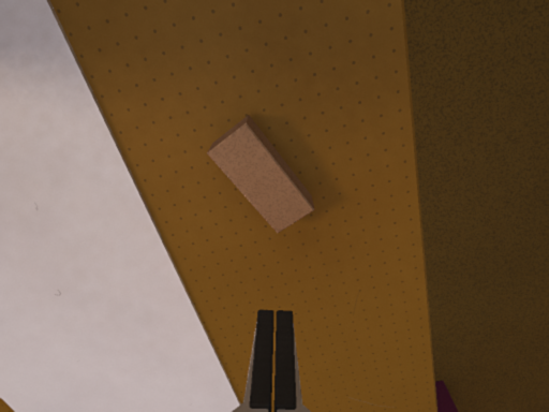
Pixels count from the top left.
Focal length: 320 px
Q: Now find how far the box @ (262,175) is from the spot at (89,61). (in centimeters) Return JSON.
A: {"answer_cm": 10.7}
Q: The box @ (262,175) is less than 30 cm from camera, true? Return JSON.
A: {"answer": true}
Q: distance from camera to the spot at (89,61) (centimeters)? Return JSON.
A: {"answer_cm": 16.8}
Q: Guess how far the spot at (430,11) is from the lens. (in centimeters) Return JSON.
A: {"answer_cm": 92.0}
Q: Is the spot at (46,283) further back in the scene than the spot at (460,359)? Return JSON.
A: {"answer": false}
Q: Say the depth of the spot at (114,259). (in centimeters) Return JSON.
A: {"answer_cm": 22.4}
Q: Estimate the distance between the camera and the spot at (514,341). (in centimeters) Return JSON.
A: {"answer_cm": 155.5}
